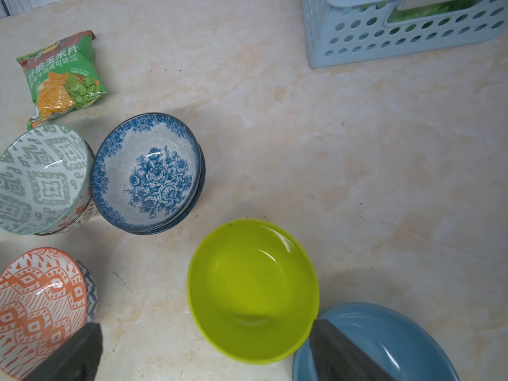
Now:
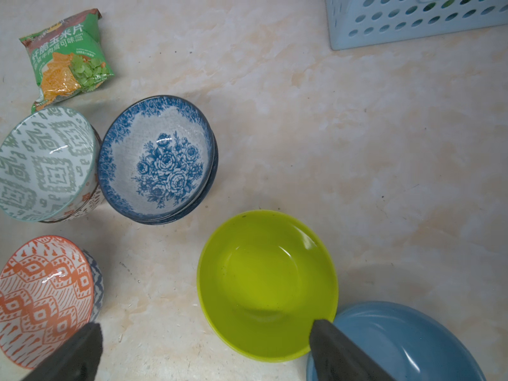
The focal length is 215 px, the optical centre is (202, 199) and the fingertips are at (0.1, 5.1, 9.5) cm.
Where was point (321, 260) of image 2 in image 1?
[304, 265]
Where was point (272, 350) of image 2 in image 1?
[260, 353]
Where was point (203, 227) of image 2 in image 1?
[194, 236]
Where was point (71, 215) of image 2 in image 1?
[65, 227]
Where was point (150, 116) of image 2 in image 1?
[141, 132]
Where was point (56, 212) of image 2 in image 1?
[51, 224]
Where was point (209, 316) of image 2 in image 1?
[199, 322]
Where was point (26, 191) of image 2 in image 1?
[22, 205]
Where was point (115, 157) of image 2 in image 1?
[108, 171]
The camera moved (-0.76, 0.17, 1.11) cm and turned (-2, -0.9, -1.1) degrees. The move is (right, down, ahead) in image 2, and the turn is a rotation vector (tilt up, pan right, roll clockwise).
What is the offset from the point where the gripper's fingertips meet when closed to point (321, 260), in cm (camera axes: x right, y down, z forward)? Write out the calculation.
Same point in image 1: (304, 265)
Lens distortion: small
Corrected for the turn = (304, 265) rotated by (2, 0.9, 1.1) degrees = (306, 259)
Parallax in x = 306 − 321 = -15 px
Pixels from centre = 306 − 202 = 104 px
Depth = (focal length × move right − pixels from centre × move ahead) ÷ parallax = (215 × (-0.76) − 104 × 1.11) ÷ (-15) = (-163.4 − 115.44) ÷ (-15) = -278.84 ÷ (-15) = 18.6 cm
Right of the camera ≈ 10.3 cm
Down from the camera ≈ 4.8 cm
Offset = (right, down, depth) − fingertips = (10.3, 4.8, 18.6) − (0.1, 5.1, 9.5) = (10.2, -0.3, 9.1) cm
Between the fingers? no
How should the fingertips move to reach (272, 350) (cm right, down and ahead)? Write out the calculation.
Same point in image 1: (260, 353)
Lens distortion: small
Corrected for the turn = (260, 353) rotated by (2, 0.9, 1.1) degrees = (259, 344)
Parallax in x = 259 − 272 = -13 px
Pixels from centre = 259 − 202 = 57 px
Depth = (focal length × move right − pixels from centre × move ahead) ÷ parallax = (215 × (-0.76) − 57 × 1.11) ÷ (-13) = (-163.4 − 63.27) ÷ (-13) = -226.67 ÷ (-13) = 17.4 cm
Right of the camera ≈ 5.6 cm
Down from the camera ≈ 11.4 cm
Offset = (right, down, depth) − fingertips = (5.6, 11.4, 17.4) − (0.1, 5.1, 9.5) = (5.5, 6.3, 7.9) cm
Between the fingers? no
